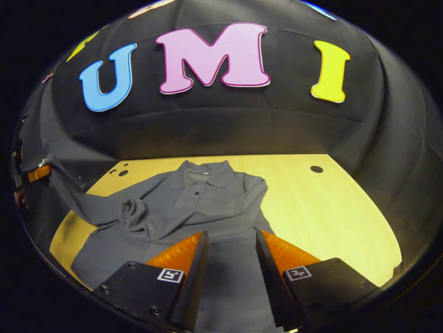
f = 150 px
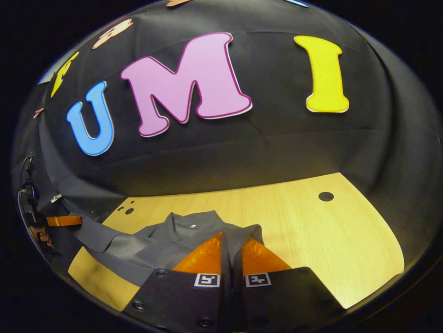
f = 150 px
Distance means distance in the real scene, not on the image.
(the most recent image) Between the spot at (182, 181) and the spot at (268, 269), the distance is 20.9 inches.
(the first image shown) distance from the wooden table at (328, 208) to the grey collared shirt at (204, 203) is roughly 14.0 inches
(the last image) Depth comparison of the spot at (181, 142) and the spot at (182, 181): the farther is the spot at (182, 181).
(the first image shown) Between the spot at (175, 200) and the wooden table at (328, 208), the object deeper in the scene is the spot at (175, 200).
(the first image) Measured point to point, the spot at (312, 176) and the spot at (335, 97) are 14.4 inches apart.
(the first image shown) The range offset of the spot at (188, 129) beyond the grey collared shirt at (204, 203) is 5.4 inches.
